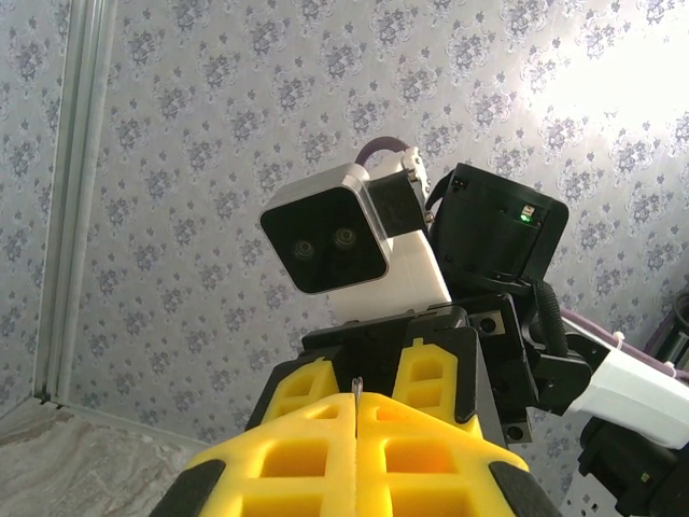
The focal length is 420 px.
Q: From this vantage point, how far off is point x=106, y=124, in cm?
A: 65.9 centimeters.
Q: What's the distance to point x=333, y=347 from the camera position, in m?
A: 0.174 meters.
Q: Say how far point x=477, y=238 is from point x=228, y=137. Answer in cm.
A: 53.5 centimeters.
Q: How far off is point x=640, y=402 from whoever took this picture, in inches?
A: 12.9 inches.
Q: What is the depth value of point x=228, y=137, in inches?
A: 25.9 inches.
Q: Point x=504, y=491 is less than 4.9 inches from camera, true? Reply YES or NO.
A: YES.
